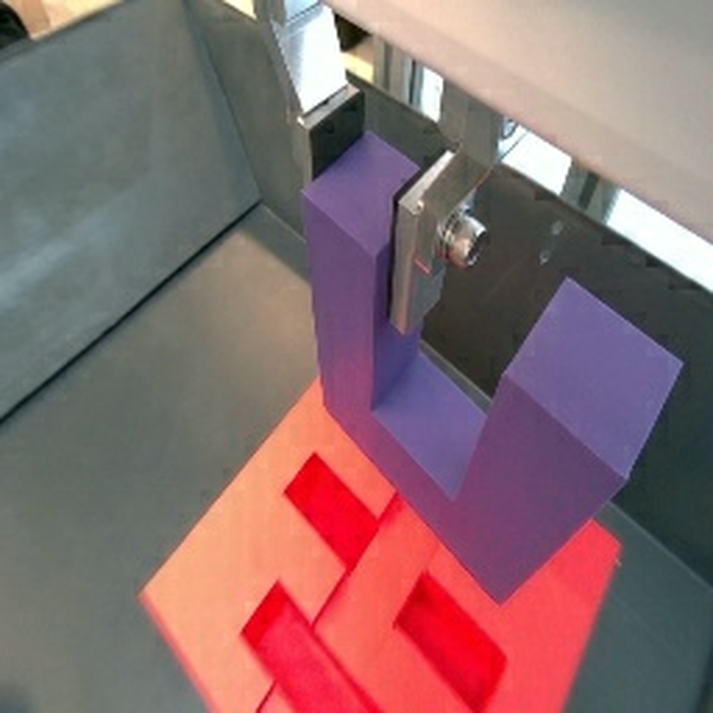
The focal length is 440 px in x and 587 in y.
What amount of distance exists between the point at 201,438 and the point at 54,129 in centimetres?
27.5

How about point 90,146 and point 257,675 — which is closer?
point 257,675

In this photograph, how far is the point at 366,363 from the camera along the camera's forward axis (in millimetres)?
164

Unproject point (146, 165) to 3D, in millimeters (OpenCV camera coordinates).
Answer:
(-220, -156, 470)

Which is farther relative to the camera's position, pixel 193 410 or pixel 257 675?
pixel 193 410

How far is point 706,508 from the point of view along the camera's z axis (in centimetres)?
31.9

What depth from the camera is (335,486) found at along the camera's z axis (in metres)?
0.339

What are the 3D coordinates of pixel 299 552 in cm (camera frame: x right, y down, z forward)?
(-3.3, 10.1, 29.5)

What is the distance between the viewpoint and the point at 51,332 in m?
0.420

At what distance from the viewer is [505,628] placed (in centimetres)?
27.3

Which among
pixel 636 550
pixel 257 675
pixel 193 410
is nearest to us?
pixel 257 675

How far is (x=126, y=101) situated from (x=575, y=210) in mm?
444

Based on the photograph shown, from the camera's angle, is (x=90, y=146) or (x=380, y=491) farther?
(x=90, y=146)

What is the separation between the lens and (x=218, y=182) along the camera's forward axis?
0.512m

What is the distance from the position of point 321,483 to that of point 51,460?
24.6cm

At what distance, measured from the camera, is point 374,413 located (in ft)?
0.601

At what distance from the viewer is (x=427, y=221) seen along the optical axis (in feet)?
0.379

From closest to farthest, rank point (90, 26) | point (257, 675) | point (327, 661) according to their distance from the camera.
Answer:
point (257, 675) < point (327, 661) < point (90, 26)

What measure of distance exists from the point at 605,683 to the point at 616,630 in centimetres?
3.1

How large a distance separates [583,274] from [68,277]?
0.467 metres

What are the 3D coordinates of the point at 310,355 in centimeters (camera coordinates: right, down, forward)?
(-3.8, -0.1, 43.6)

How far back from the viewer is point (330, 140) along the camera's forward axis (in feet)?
0.456

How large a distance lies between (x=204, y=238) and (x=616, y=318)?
46.4 centimetres
